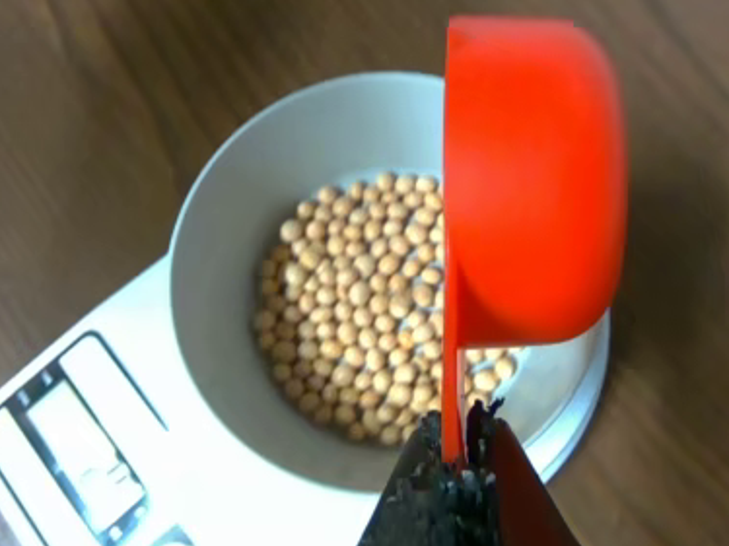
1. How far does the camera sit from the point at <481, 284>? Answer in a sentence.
Along the camera's viewing axis, the point at <481, 284> is 3.7 inches out.
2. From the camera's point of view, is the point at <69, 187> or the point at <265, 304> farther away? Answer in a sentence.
Between the point at <265, 304> and the point at <69, 187>, the object deeper in the scene is the point at <69, 187>.
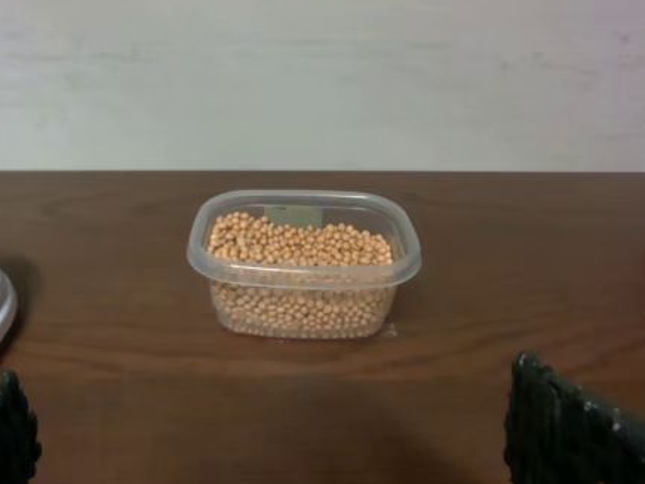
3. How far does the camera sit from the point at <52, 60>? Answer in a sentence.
Along the camera's viewing axis, the point at <52, 60> is 20.4 inches out.
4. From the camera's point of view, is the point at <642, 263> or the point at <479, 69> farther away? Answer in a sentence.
Between the point at <479, 69> and the point at <642, 263>, the object deeper in the scene is the point at <479, 69>.
